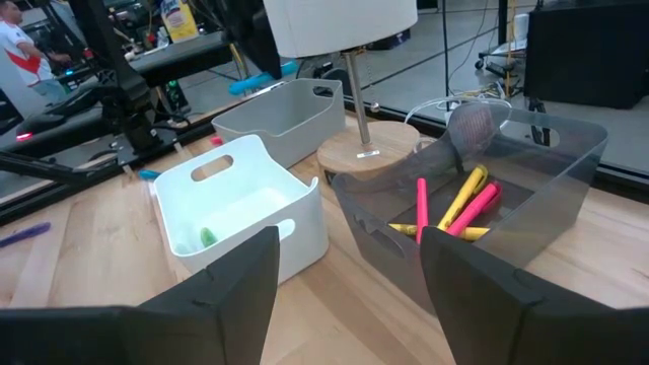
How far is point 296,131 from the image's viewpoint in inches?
19.53

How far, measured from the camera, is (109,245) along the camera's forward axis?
454mm

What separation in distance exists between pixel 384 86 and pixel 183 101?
2.522 meters

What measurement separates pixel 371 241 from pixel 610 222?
21.0 centimetres

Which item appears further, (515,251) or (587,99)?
(587,99)

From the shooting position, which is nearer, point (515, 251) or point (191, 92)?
point (515, 251)

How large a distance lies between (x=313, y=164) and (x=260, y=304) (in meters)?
0.425

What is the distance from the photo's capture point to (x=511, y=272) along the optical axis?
72 mm

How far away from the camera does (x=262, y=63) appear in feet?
1.694

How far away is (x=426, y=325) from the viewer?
0.807 ft

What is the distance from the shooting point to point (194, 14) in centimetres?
128.0

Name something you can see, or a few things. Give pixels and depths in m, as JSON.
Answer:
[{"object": "green marker", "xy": [208, 235], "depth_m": 0.399}, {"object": "dark grey tray", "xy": [568, 152], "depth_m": 0.286}]

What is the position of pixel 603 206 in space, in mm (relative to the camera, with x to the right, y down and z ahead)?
(259, 20, 296)

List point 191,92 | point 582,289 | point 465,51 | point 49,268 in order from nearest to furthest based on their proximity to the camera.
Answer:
1. point 582,289
2. point 49,268
3. point 465,51
4. point 191,92

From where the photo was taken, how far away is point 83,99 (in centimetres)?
102.1

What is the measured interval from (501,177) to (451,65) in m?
3.417

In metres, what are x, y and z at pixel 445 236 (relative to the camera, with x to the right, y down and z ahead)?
(0.036, 0.015, 0.095)

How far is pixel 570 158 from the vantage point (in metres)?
0.288
